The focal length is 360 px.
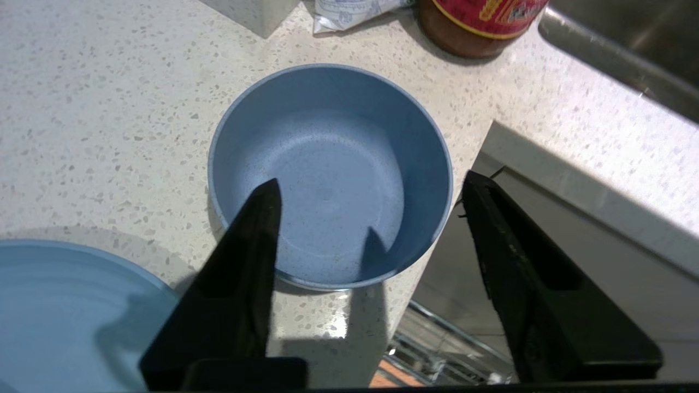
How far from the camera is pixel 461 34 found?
25.7 centimetres

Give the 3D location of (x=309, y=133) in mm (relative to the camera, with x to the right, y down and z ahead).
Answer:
(-23, -43, 228)

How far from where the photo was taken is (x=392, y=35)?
0.29 metres

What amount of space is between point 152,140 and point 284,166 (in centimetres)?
8.7

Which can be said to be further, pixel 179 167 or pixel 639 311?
pixel 639 311

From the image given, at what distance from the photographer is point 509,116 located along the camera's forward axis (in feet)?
0.91

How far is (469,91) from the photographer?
0.921ft

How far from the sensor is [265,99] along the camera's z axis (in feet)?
0.65

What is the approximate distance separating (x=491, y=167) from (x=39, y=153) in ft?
1.05

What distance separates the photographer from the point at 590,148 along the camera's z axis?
27.9 centimetres

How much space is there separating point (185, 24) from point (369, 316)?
24.6 centimetres

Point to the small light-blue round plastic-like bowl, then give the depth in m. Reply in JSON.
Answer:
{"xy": [330, 174], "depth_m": 0.228}

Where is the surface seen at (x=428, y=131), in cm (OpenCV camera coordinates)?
(4.7, -4.0, 20.2)

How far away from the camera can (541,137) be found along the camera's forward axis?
27.5 cm

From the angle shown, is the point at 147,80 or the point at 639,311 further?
the point at 639,311

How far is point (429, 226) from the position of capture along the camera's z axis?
0.632 ft

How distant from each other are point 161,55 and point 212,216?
0.13 metres

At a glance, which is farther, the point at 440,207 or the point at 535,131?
the point at 535,131
